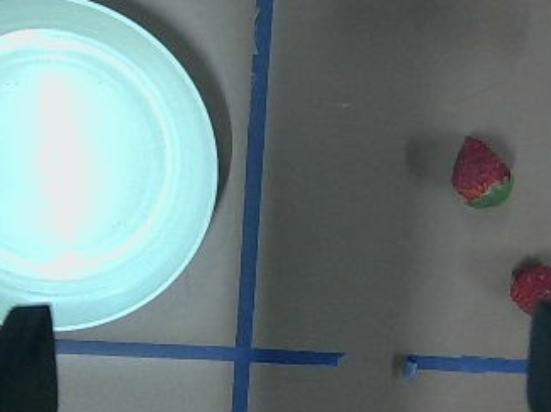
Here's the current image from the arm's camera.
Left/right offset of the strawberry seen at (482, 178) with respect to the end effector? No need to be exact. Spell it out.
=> Twelve centimetres right.
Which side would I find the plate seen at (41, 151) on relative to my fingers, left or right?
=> Left.
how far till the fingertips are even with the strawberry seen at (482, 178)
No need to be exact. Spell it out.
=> Twenty-eight centimetres.
